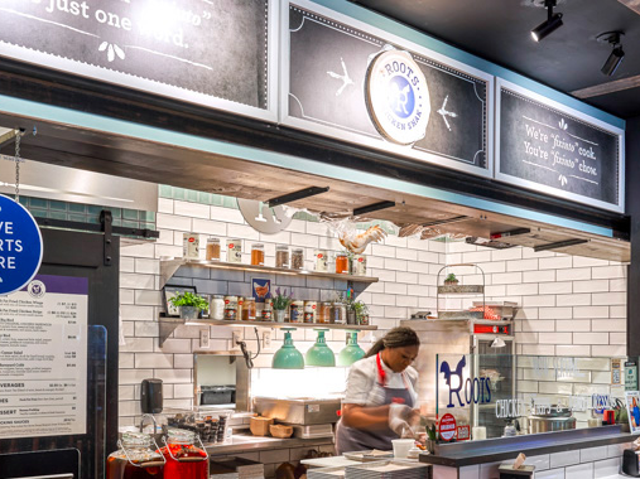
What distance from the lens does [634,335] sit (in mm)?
5100

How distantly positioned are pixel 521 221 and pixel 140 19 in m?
2.50

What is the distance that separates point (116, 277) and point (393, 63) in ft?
7.72

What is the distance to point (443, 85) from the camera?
3.76 metres

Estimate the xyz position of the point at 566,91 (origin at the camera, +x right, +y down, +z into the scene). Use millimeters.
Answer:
(1452, -876, 4615)

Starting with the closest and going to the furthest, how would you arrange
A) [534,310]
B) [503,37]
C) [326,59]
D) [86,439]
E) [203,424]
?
[326,59], [503,37], [86,439], [203,424], [534,310]

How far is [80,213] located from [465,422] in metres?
2.66

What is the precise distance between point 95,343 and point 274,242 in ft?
12.5

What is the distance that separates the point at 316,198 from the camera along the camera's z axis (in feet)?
11.8

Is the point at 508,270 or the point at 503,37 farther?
the point at 508,270

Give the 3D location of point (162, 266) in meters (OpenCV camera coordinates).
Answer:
(-1.39, 0.24, 6.78)

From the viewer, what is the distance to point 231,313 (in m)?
6.94

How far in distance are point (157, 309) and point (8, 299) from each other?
229cm

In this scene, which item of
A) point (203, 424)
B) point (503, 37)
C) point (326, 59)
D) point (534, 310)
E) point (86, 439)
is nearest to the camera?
point (326, 59)

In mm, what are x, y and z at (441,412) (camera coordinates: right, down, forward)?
(564, 809, 3628)

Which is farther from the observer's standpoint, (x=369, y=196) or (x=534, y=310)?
(x=534, y=310)

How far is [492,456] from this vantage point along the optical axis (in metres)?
3.58

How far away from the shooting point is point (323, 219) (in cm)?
425

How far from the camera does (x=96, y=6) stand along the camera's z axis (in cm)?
250

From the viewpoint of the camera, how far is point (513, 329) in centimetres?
810

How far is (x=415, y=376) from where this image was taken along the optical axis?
5.86 meters

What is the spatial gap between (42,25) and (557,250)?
3807 millimetres

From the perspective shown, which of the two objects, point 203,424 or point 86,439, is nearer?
point 86,439
